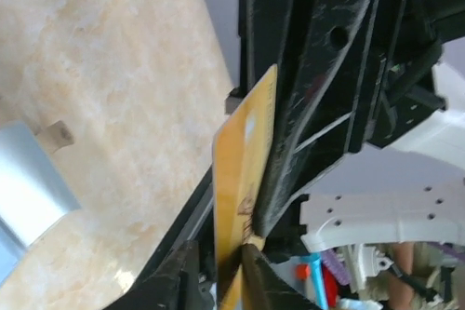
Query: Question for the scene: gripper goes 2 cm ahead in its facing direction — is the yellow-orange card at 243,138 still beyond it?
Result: no
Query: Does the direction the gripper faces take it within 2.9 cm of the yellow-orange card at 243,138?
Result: no
